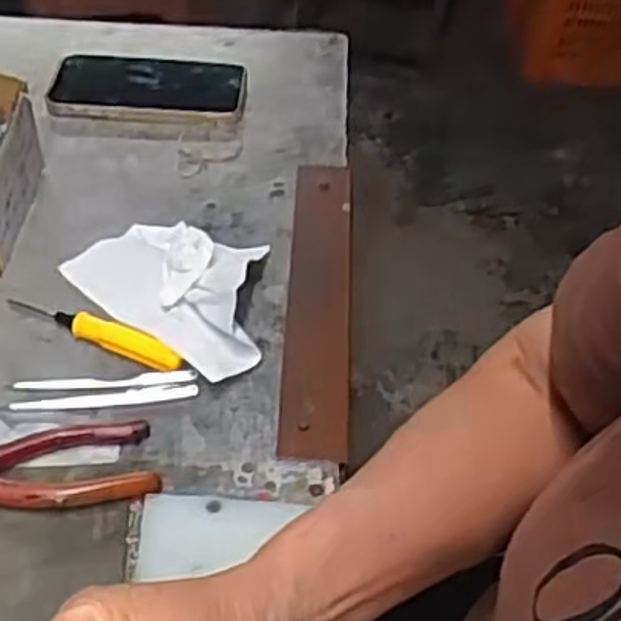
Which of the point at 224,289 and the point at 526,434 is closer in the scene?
the point at 526,434

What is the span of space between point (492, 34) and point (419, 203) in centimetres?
39.7

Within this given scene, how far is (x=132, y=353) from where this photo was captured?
0.52 metres

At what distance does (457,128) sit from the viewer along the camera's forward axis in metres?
1.66

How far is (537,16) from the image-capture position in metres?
1.69

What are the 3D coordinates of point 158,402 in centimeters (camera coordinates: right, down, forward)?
(-8.4, 5.1, 50.1)

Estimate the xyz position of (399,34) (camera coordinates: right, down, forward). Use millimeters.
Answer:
(165, -514, 1786)

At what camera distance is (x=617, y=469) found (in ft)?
0.93

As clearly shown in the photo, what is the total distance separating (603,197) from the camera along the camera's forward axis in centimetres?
154.1

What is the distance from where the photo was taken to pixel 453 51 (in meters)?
1.74

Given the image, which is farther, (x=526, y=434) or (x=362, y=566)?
(x=526, y=434)

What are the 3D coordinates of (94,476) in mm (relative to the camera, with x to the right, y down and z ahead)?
(-111, 85, 460)

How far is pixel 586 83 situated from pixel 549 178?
0.23 m

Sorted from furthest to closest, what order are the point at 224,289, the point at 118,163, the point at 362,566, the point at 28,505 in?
the point at 118,163, the point at 224,289, the point at 28,505, the point at 362,566

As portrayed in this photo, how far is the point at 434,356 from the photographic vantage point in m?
1.34

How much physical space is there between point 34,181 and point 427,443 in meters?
0.37

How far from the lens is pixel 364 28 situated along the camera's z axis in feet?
6.01

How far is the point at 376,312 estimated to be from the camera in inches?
54.63

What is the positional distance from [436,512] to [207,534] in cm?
12.5

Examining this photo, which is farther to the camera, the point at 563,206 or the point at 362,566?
the point at 563,206

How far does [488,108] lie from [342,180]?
109.7cm

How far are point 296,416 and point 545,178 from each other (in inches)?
46.74

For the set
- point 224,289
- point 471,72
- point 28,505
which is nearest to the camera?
point 28,505
